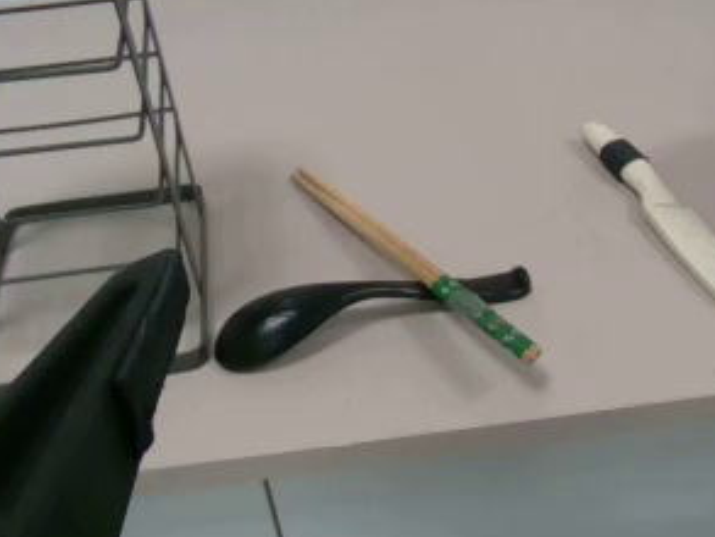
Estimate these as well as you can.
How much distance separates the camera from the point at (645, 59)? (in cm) 63.1
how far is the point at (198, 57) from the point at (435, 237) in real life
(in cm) 32.3
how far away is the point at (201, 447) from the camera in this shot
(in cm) 36.1
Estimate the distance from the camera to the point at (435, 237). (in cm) 46.7
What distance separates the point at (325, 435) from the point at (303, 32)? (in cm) 44.9
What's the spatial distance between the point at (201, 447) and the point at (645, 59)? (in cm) 47.5
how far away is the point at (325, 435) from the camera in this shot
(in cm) 36.0
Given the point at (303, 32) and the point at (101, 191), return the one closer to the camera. point at (101, 191)
